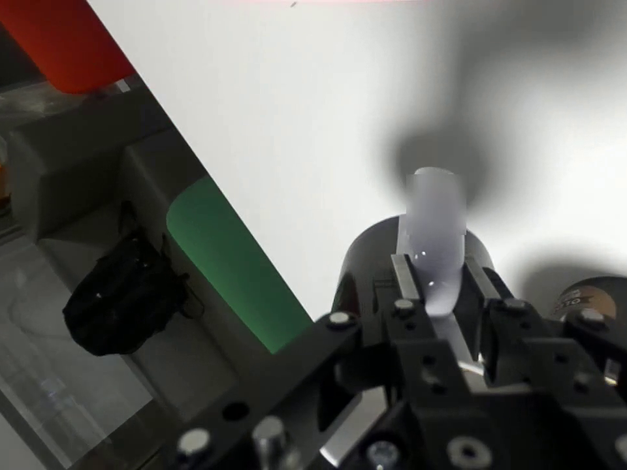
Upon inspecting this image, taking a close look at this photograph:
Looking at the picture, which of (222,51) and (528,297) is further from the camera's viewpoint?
(222,51)

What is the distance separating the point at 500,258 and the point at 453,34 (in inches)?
6.55

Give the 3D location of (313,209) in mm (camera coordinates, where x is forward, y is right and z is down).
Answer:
(463, 1, -27)

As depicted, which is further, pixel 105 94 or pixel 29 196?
pixel 105 94

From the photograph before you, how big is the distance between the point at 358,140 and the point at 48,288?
2448mm

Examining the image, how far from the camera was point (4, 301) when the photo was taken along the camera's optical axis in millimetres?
2259

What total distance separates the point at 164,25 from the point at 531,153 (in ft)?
1.28

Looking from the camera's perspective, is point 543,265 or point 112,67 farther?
point 112,67

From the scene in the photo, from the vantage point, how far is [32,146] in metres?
1.38

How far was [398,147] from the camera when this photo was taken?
34.9cm

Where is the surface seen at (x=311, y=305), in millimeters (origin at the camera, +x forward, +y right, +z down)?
(565, -2, 88)

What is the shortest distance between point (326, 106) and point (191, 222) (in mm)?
346

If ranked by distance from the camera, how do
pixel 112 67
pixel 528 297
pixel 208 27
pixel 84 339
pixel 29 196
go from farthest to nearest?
pixel 84 339, pixel 29 196, pixel 112 67, pixel 208 27, pixel 528 297

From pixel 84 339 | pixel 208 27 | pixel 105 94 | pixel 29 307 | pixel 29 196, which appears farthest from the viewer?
pixel 29 307

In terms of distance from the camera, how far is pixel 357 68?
1.108 feet

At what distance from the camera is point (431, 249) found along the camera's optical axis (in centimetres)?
15.5

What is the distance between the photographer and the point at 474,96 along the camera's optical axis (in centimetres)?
28.6

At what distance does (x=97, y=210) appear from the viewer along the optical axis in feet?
6.26

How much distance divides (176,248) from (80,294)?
1.543ft

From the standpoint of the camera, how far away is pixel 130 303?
1.74 m

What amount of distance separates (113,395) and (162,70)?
2.28m

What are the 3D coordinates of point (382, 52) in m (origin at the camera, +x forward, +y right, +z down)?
(0.316, 0.050, -0.130)

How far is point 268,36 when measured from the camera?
38.4 cm
